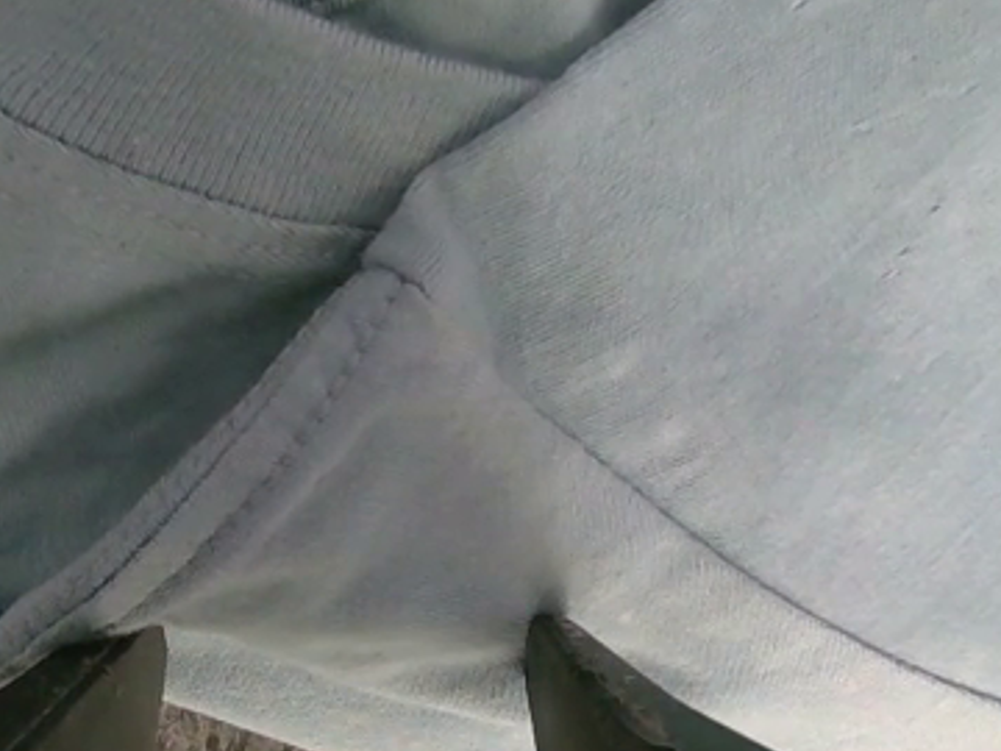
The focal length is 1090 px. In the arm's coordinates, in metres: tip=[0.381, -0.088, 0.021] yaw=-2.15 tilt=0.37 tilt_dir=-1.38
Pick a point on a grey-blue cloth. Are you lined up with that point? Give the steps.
Grey-blue cloth: at (677, 235)
Going straight down, the gripper lands at: (338, 637)
Error right in the image ≈ 0.038 m
Error up in the image ≈ 0.056 m
Image right, in the arm's axes = (cos(yaw), sin(yaw)) = (cos(-2.15), sin(-2.15)) = (-0.547, -0.837)
Image up, in the arm's axes = (-sin(yaw), cos(yaw)) = (0.837, -0.547)
Move = error right * image right + error up * image up = 0.038 * (-0.547, -0.837) + 0.056 * (0.837, -0.547) = (0.026, -0.062) m
Target = tip + move = (0.381, -0.088) + (0.026, -0.062) = (0.407, -0.150) m
Distance to move = sqrt(0.026^2 + (-0.062)^2) = 0.067 m
Lined up (within 0.02 m)? 0.067 >= 0.02, so no
